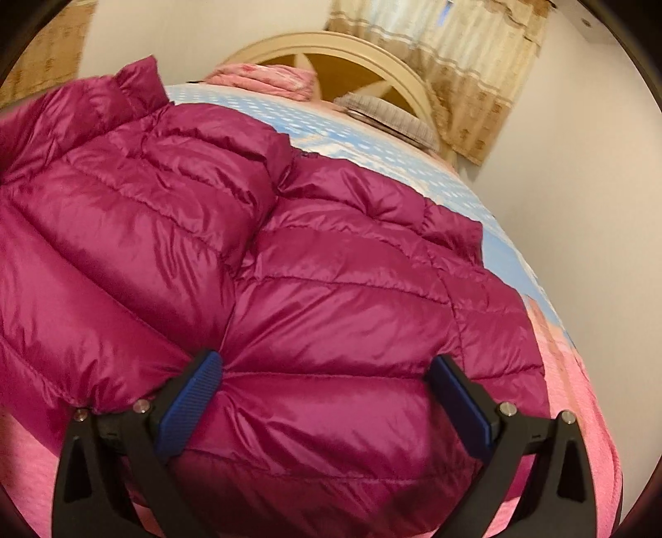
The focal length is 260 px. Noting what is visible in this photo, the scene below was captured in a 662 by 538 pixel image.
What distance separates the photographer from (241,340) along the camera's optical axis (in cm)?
9.8

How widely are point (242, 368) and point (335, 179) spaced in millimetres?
135

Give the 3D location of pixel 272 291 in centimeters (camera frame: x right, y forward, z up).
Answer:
(-2.2, 10.5, -0.4)

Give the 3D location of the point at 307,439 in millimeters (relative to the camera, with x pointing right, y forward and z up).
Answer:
(-6, 76, -55)

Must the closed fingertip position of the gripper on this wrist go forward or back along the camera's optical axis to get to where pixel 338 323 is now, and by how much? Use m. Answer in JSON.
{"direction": "back", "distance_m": 0.029}

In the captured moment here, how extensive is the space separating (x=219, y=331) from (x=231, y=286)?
2.1 cm

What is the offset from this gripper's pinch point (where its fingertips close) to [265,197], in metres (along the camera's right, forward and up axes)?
(-0.035, 0.008, 0.085)

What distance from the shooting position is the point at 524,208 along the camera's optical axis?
1.388 m

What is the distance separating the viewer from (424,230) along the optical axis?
17.9cm

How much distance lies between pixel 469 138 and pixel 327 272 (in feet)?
6.079

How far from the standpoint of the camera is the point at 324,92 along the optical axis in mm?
1341

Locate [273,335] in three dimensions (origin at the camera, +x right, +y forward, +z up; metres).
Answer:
(-0.020, 0.097, -0.021)

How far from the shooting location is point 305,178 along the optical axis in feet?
0.540

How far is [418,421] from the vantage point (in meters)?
0.085

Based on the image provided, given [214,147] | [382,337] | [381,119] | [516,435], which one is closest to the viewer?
[516,435]

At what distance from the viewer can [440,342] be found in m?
0.107

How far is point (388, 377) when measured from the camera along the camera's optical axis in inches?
3.84

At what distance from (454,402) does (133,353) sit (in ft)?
0.396

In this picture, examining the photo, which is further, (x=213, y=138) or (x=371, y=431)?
(x=213, y=138)

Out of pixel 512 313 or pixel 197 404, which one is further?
pixel 512 313

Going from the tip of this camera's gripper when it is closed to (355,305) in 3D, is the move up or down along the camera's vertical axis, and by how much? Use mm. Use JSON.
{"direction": "up", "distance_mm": 27}

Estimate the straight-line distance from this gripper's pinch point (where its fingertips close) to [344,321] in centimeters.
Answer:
3.6

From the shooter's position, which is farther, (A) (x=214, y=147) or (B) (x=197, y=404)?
(A) (x=214, y=147)

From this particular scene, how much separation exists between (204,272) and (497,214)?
218.9cm

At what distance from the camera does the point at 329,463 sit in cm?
7.4

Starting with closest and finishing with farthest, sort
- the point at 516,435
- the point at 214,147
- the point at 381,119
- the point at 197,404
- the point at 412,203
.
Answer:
1. the point at 516,435
2. the point at 197,404
3. the point at 214,147
4. the point at 412,203
5. the point at 381,119

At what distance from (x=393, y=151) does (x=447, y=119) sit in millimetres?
1036
